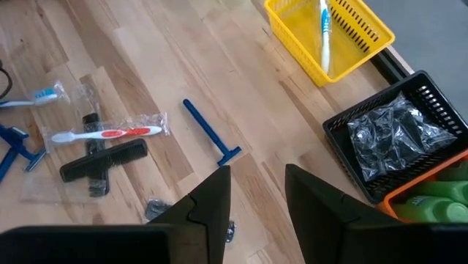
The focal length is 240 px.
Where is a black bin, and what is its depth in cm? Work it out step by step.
Position in the image: (398, 139)
Edges: (374, 95), (421, 173)
Apparent size = sqrt((421 - 374)**2 + (173 - 95)**2) = 91 px
Real size ~ 10.9 cm
Distance from the camera = focal length * real size / apparent size = 240 * 10.9 / 91 = 28.7 cm
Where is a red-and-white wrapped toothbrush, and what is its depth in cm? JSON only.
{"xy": [110, 133], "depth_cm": 35.2}
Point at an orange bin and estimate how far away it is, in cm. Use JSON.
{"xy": [439, 194], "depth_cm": 26.0}
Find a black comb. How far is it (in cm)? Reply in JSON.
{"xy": [102, 160], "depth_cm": 34.5}
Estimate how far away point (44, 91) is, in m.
0.376
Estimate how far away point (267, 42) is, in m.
0.381
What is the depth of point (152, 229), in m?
0.035
